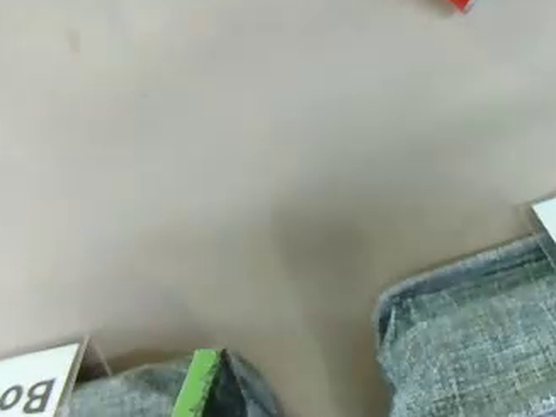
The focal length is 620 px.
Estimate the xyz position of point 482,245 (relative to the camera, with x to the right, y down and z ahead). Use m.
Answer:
(0.098, 0.019, 0.287)

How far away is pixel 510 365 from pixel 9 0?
28.4 centimetres

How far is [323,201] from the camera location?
0.290m

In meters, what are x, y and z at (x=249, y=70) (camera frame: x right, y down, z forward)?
(-0.014, -0.063, 0.280)

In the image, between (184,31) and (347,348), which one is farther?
(347,348)

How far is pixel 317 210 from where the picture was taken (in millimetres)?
291

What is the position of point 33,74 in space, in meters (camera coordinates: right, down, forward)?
(-0.125, -0.065, 0.291)

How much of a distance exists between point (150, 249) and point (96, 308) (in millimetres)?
48

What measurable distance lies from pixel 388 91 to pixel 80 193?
0.159 meters

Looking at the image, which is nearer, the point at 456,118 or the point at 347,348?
the point at 456,118

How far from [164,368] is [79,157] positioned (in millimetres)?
112

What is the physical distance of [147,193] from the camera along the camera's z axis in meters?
0.299

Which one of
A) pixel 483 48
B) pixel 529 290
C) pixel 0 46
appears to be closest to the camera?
pixel 529 290

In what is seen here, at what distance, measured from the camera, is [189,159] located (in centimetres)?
29.2

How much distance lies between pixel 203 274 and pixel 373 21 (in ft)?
0.480

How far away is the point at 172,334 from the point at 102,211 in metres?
0.072

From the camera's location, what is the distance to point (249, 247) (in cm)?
29.9

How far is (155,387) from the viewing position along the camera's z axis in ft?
0.915

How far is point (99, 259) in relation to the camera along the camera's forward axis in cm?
31.0

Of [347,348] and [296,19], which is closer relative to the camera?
[296,19]

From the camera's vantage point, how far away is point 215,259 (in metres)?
0.303

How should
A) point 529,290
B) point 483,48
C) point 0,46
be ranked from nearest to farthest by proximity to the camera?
point 529,290, point 483,48, point 0,46

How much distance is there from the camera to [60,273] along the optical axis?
1.031 feet
